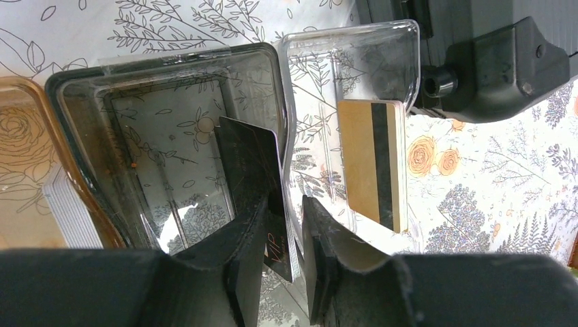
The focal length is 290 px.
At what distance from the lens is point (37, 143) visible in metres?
0.142

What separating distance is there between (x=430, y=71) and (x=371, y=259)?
12.6 centimetres

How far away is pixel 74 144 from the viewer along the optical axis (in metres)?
0.093

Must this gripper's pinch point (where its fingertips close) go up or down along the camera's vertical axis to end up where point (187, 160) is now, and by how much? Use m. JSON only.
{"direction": "up", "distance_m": 0.022}

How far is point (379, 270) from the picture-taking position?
0.121 feet

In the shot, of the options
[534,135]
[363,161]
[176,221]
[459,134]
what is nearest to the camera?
[176,221]

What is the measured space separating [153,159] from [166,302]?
14.8cm

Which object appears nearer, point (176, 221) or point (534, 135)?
point (176, 221)

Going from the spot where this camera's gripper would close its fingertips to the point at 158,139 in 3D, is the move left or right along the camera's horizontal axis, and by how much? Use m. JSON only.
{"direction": "left", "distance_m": 0.073}

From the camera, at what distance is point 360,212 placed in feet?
0.725

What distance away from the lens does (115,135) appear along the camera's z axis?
0.511ft

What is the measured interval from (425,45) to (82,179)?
0.173 m

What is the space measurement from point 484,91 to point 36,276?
0.568ft

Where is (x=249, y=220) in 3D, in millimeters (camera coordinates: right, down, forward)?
(-14, 19, 105)

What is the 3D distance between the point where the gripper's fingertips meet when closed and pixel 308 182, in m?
0.071

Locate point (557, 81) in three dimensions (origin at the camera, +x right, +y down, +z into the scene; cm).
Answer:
(13.4, -4.3, 14.6)

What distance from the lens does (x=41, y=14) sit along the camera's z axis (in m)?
0.135

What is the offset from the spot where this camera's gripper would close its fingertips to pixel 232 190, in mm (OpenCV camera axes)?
(-31, -5, 22)

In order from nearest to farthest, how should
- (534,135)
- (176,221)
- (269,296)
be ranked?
(176,221), (269,296), (534,135)

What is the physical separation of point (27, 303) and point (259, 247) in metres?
0.079

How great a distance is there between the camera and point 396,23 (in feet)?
0.460

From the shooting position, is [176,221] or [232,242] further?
[176,221]

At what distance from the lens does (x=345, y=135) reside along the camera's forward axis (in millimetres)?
212

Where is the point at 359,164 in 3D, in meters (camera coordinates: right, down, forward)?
(0.049, -0.002, 0.208)

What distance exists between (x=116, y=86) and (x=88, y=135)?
5.2cm

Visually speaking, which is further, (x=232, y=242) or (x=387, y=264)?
(x=232, y=242)

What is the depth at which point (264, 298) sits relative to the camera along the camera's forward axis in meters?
0.224
